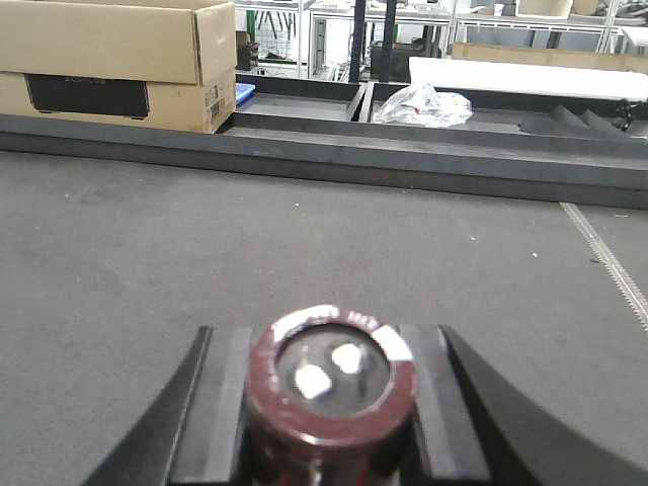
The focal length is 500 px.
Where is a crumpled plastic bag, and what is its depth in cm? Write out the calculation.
Pixel: (419, 104)
Opposite edges: (385, 101), (471, 108)
Span in pixels = sqrt((471 - 385)^2 + (108 - 101)^2) = 86 px
True span ≈ 28.2 cm
Depth = focal length * true span / span in pixels = 500 * 28.2 / 86 = 164.0 cm
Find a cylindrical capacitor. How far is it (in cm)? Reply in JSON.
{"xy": [331, 377], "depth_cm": 8.7}
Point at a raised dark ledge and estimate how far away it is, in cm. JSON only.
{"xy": [304, 152], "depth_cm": 97.3}
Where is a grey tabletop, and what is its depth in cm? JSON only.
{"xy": [133, 253], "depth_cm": 74.2}
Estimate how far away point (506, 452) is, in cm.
7.2
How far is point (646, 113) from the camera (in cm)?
175.9
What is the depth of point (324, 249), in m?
0.77
